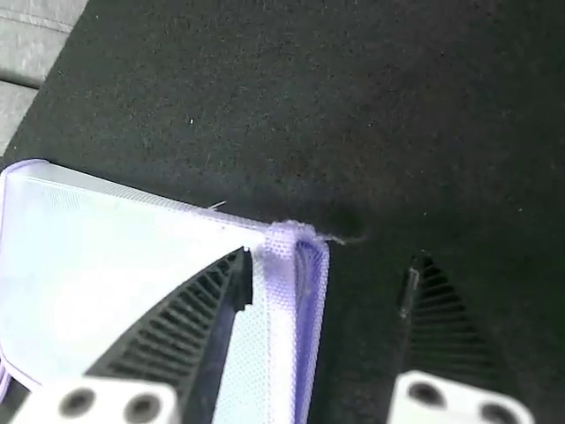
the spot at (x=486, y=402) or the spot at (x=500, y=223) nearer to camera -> the spot at (x=486, y=402)
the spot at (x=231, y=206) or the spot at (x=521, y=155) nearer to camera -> the spot at (x=521, y=155)
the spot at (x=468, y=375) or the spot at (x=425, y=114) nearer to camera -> the spot at (x=468, y=375)
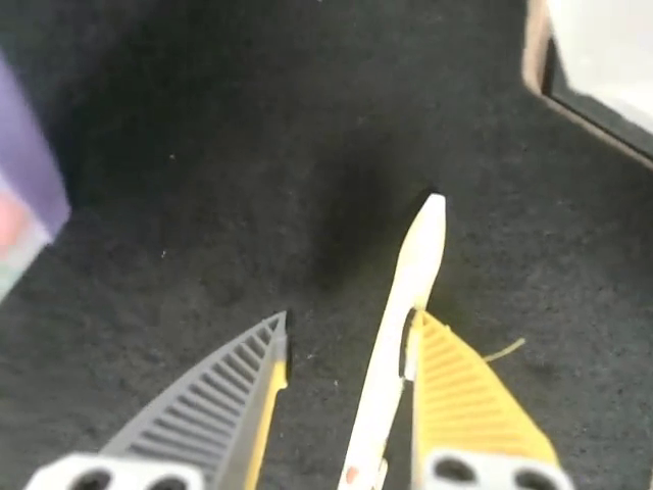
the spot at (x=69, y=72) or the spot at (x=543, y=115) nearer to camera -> the spot at (x=543, y=115)
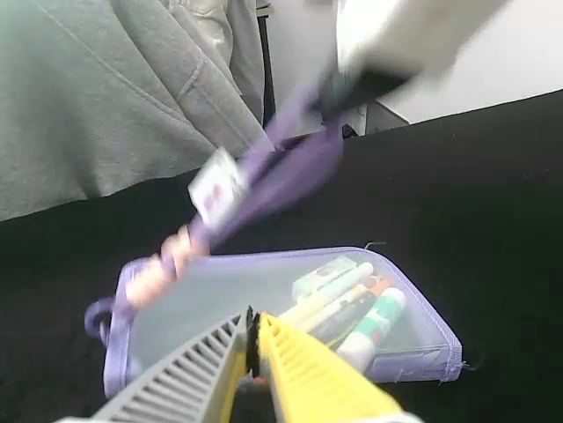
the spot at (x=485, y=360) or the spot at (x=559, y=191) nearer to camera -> the spot at (x=485, y=360)
